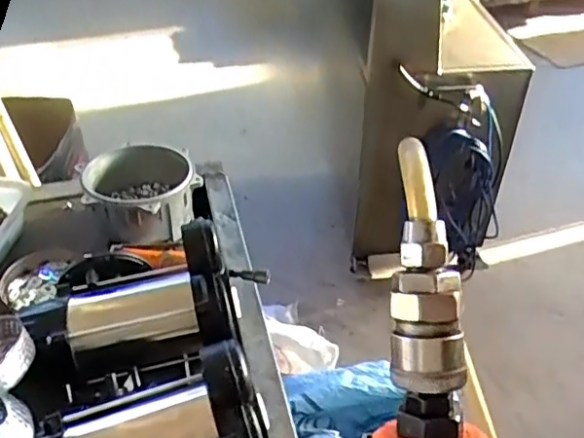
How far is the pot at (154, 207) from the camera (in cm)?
85.5
